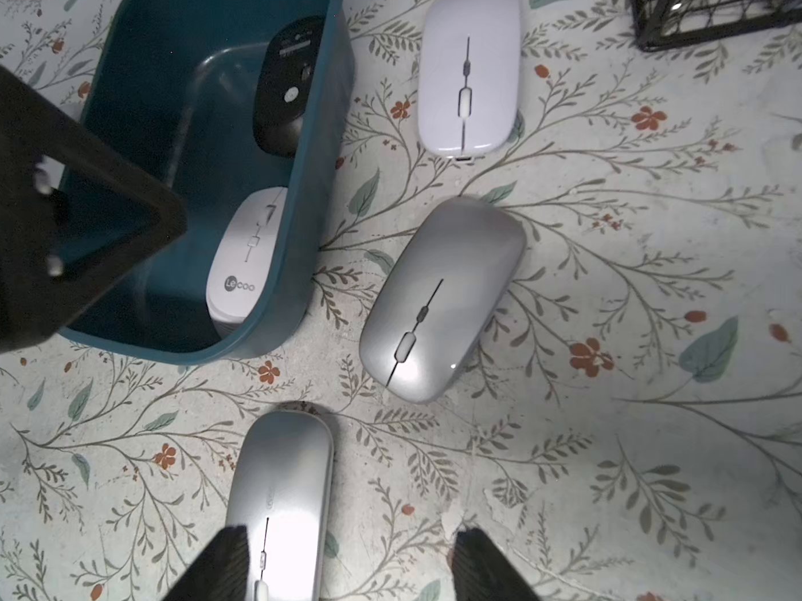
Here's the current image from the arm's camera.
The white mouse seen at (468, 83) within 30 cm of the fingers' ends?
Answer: Yes.
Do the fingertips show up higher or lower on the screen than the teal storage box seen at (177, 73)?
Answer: Lower.
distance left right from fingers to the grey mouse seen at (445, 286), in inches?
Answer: Right 1.7 in.
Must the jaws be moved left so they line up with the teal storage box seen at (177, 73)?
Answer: Yes.
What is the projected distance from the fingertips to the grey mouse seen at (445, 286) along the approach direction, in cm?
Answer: 12.4 cm.
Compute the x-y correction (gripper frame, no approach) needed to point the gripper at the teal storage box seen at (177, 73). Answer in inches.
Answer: Left 5.5 in, up 4.7 in.
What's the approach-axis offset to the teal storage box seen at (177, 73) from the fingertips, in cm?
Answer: 28.5 cm.
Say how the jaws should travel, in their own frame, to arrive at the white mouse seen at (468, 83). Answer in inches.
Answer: Right 2.4 in, up 4.2 in, forward 7.6 in.
